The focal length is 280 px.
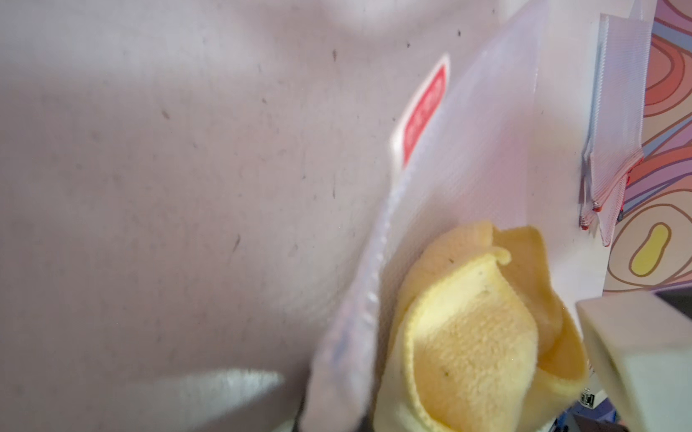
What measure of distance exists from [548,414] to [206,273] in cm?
13.6

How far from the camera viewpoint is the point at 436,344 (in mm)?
90

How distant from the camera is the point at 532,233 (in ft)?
0.41

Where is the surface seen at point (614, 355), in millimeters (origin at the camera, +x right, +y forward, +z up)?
(75, 84, -37)

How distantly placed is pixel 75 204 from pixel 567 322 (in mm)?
170

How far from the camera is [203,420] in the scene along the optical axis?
0.07 meters

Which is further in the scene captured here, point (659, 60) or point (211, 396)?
point (659, 60)

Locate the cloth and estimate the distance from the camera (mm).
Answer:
(467, 351), 92 mm

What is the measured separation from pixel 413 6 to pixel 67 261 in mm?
109

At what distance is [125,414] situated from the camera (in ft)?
0.20

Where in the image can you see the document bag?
[472,144]

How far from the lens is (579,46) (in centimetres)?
23.8

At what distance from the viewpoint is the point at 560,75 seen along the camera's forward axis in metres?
0.22

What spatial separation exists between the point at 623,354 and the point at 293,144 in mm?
103

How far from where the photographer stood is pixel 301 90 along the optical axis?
2.78 inches

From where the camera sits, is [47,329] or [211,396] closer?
[47,329]

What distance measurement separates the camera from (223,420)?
76mm

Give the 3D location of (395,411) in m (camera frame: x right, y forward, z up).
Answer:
(0.015, 0.085, -0.055)
